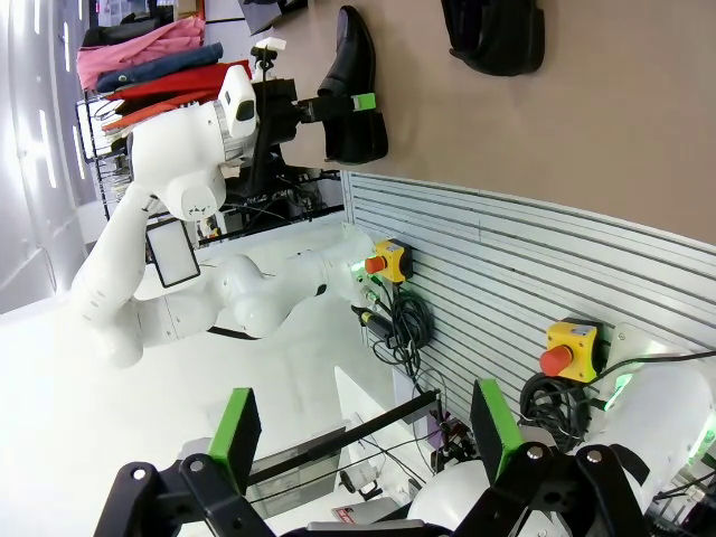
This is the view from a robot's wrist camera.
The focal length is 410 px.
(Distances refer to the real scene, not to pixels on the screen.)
distance the point at (531, 78) to the point at (575, 269):
30 cm
distance between the point at (54, 490) and the point at (31, 236):
286 cm
depth reading for the point at (369, 73):
59 cm
the point at (54, 490) distance to camera:
129 cm
